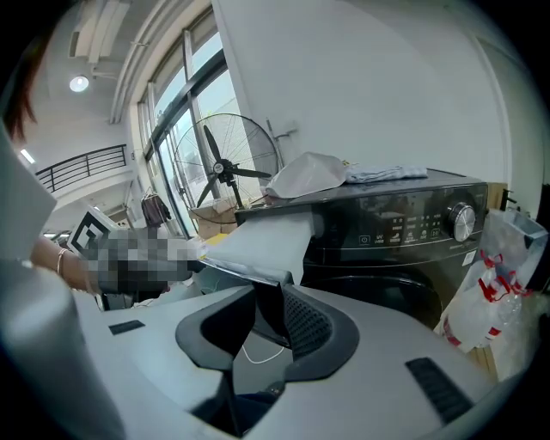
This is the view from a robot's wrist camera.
<question>Which is the more faraway one, the drawer at <262, 241> or the panel at <268, 302>?</question>
<answer>The drawer is the more distant one.</answer>
<question>How far off is pixel <216, 164> from whoever took this picture?</question>
<answer>Close to 757 mm.</answer>
<question>Find the real distance, not the image one, between pixel <389, 205> and the drawer at <262, 241>.</question>
<answer>207 mm</answer>
<question>Camera-to-pixel <274, 139> range?</question>
<answer>About 862 mm from the camera.</answer>
<question>which is deeper pixel <186, 183> or pixel <389, 205></question>
<answer>Pixel <186, 183> is the more distant one.</answer>
<question>Give me the direct distance from pixel <375, 163> to the panel at <268, 302>.</question>
<answer>Looks like 982 mm.</answer>
<question>Pixel <236, 195> vs pixel <331, 126>: is the first one farther from the camera? True or false?</question>
<answer>true</answer>
<question>Pixel <375, 163> is how far from the camera?</question>
<answer>Pixel <375, 163> sits about 669 mm away.</answer>
